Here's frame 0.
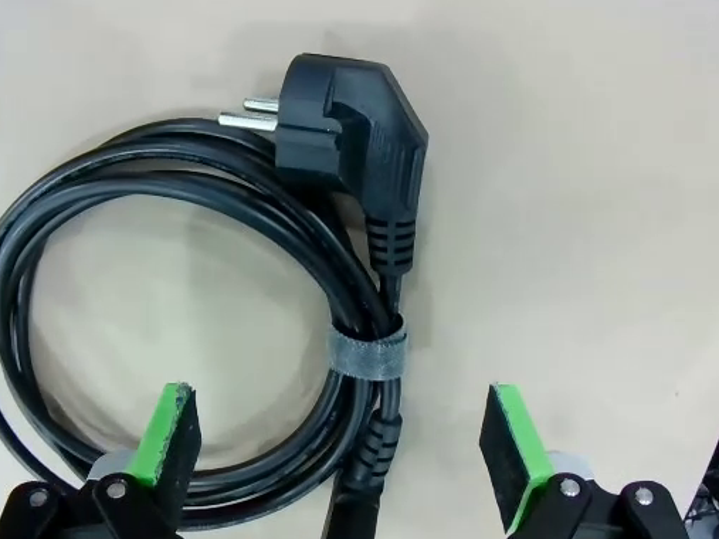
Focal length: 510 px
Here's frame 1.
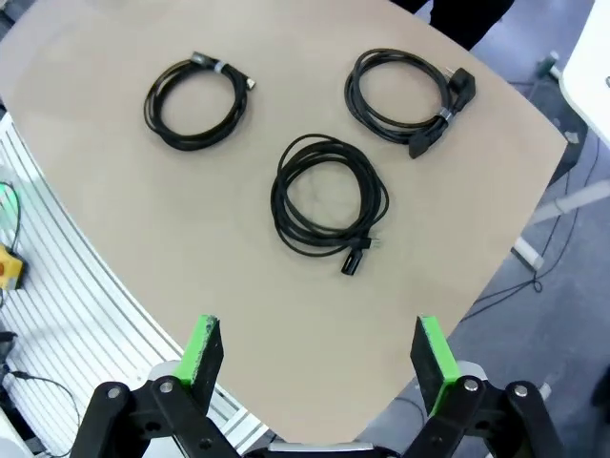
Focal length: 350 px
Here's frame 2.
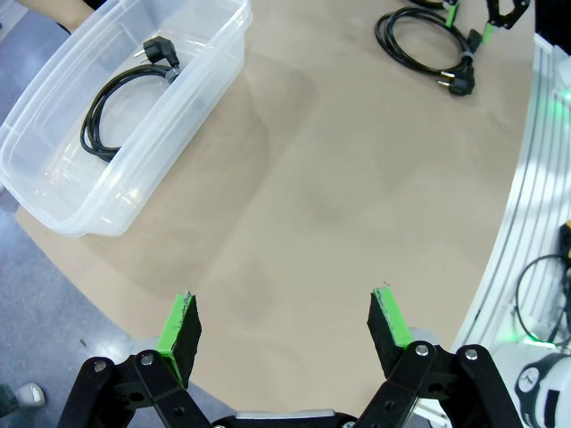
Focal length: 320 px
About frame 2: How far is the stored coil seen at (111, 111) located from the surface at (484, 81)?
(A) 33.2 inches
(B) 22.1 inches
B
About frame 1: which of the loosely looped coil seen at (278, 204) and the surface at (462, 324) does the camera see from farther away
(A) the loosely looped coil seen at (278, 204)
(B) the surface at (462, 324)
B
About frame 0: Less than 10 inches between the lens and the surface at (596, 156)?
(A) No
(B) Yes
B
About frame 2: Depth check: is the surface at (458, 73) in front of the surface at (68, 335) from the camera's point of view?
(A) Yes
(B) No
A
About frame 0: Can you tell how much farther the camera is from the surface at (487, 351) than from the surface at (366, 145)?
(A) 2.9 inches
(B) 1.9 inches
B
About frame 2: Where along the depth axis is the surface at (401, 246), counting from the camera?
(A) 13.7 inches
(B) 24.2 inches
A
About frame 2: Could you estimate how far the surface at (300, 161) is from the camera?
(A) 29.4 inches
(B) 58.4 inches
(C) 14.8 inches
C
